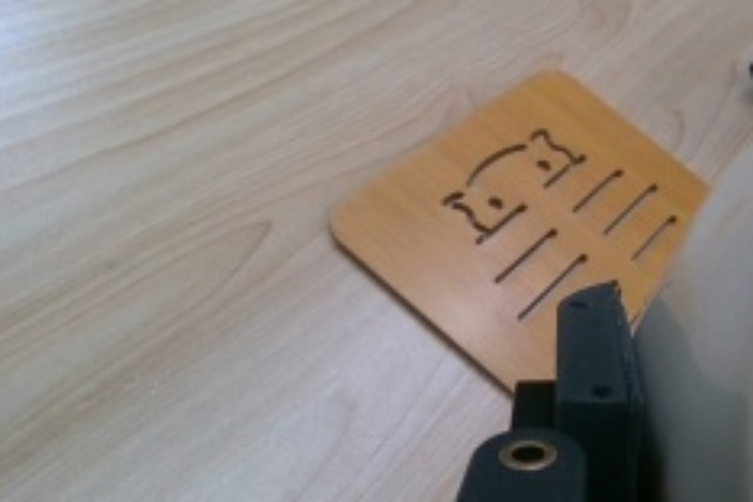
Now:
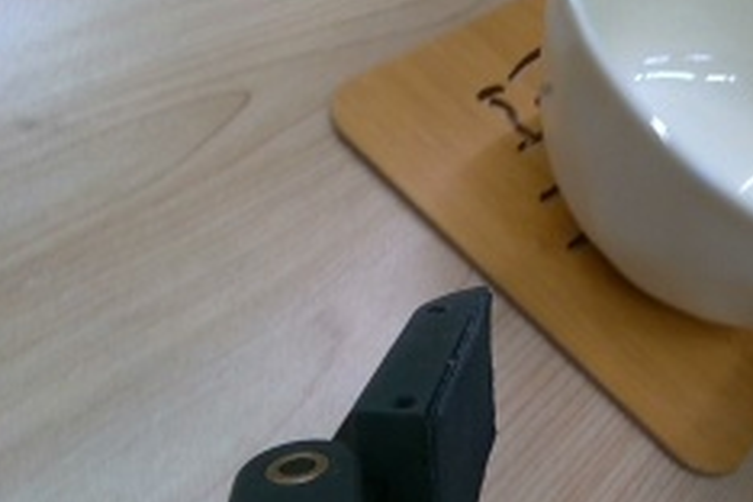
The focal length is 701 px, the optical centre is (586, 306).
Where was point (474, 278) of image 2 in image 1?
[450, 351]
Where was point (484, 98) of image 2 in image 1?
[447, 203]
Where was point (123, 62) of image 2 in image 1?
[174, 208]
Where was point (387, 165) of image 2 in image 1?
[379, 270]
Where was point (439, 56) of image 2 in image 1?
[413, 176]
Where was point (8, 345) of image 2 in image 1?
[117, 434]
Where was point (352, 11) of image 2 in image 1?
[342, 144]
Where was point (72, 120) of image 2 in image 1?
[142, 258]
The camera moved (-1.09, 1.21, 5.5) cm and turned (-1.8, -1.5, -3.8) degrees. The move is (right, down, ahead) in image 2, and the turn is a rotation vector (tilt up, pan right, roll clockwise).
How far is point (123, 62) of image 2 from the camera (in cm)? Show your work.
Match in image 1: (174, 208)
Lens distortion: small
Without the rotation = (174, 208) rotated by (1.8, 1.5, 3.8) degrees = (204, 161)
Shift in y = 161 − 62 = 99 px
Pixels from centre = 161 − 306 = -145 px
Depth = (focal length × move down − pixels from centre × move ahead) / shift = (701 × 1.21 − (-145) × 5.5) / 99 = (848.21 − (-797.5)) / 99 = 1645.71 / 99 = 16.6 cm
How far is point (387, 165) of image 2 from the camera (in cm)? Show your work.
Match in image 1: (379, 270)
Lens distortion: small
Without the rotation = (379, 270) rotated by (1.8, 1.5, 3.8) degrees = (402, 235)
Shift in y = 235 − 165 = 70 px
Pixels from centre = 235 − 306 = -71 px
Depth = (focal length × move down − pixels from centre × move ahead) / shift = (701 × 1.21 − (-71) × 5.5) / 70 = (848.21 − (-390.5)) / 70 = 1238.71 / 70 = 17.7 cm
